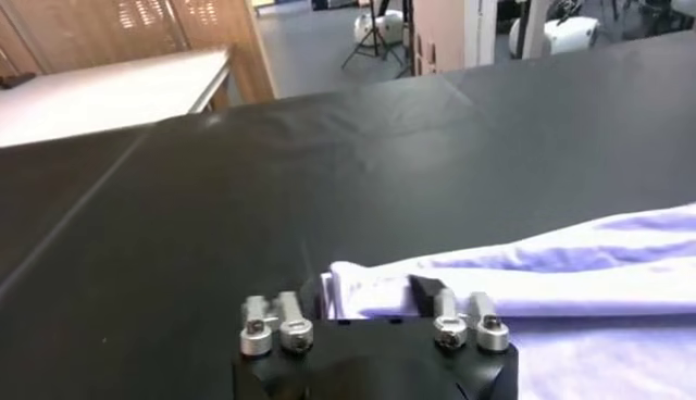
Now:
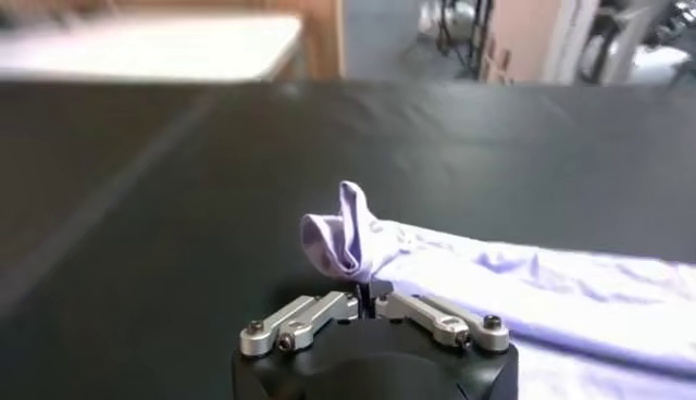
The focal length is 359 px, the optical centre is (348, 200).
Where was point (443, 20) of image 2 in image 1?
[375, 27]
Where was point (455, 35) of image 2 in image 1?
[389, 39]
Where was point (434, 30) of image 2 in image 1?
[369, 38]
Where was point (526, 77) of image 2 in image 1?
[452, 66]
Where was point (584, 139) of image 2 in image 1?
[481, 115]
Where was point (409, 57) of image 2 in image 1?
[350, 67]
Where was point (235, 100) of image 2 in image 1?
[162, 141]
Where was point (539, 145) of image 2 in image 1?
[442, 127]
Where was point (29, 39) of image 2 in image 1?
out of view
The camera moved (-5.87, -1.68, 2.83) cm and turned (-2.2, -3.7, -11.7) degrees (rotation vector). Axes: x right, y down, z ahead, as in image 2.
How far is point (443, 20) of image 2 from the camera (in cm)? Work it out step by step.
Match in image 1: (375, 27)
Lens distortion: small
Corrected for the turn = (375, 27) rotated by (2.2, 3.7, 11.7) degrees = (436, 20)
Parallax in x = 436 − 443 = -7 px, too small to triangulate
Estimated depth ≈ 300.4 cm
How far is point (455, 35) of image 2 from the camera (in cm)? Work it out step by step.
Match in image 1: (389, 39)
Lens distortion: small
Corrected for the turn = (389, 39) rotated by (2.2, 3.7, 11.7) degrees = (448, 35)
Parallax in x = 448 − 455 = -7 px, too small to triangulate
Estimated depth ≈ 322.9 cm
